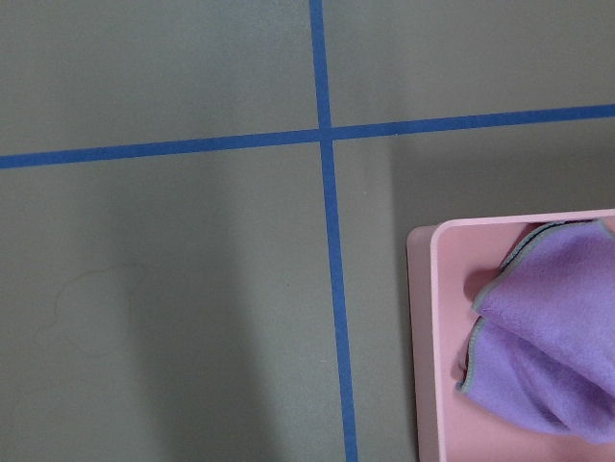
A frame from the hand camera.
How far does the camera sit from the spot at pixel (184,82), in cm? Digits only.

35.0

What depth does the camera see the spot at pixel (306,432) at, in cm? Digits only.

36.6

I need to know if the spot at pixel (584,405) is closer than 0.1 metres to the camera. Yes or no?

No

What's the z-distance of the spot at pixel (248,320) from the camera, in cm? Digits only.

36.1

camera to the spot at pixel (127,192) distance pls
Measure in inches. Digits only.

14.0

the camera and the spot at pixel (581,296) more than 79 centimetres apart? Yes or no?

No

